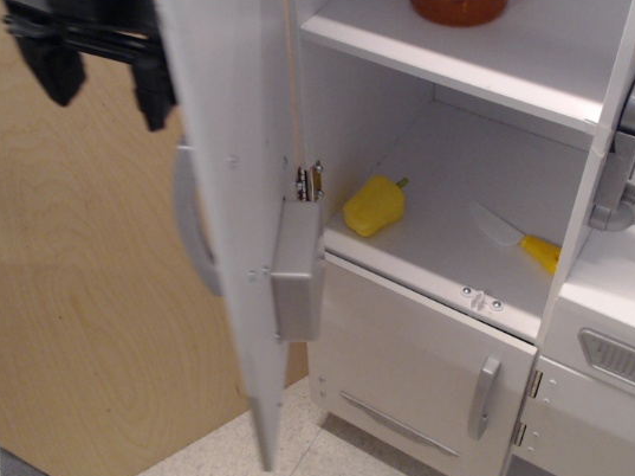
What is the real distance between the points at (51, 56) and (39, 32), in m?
0.01
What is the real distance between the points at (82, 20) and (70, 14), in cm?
0.6
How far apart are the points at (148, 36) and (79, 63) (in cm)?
8.3
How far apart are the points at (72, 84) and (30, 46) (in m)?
0.04
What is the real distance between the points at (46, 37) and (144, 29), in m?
0.06
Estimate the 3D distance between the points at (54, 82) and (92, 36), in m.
0.04
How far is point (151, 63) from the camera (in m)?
0.35
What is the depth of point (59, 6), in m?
0.34
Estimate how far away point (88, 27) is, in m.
0.34
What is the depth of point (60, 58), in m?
0.38
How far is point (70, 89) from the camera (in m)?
0.40
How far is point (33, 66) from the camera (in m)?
0.37
